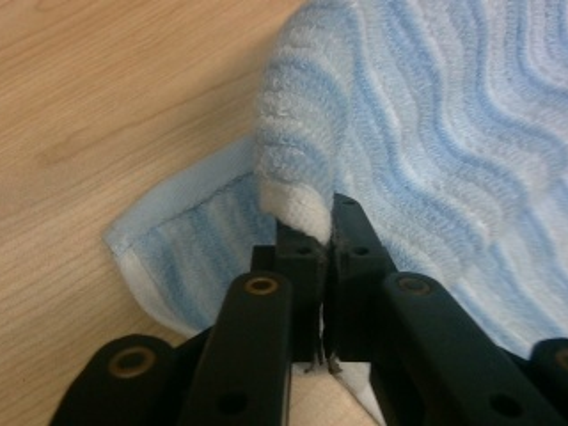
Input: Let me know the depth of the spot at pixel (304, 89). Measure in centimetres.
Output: 10.4 cm
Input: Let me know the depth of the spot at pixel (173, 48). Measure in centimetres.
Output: 15.1 cm
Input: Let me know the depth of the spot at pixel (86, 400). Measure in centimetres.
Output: 5.1 cm
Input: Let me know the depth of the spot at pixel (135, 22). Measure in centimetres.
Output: 15.2 cm
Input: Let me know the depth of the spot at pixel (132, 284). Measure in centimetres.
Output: 12.0 cm
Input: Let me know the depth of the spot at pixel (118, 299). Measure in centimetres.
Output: 12.6 cm
